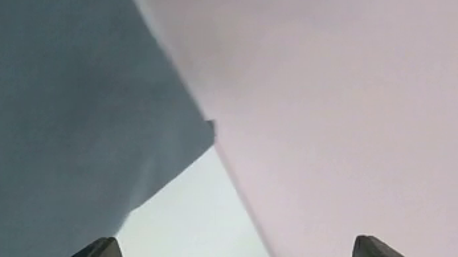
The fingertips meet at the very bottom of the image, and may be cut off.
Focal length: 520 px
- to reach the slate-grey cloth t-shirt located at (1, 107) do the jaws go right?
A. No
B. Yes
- A. No
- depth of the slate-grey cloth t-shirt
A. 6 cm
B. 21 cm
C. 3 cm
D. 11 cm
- B. 21 cm
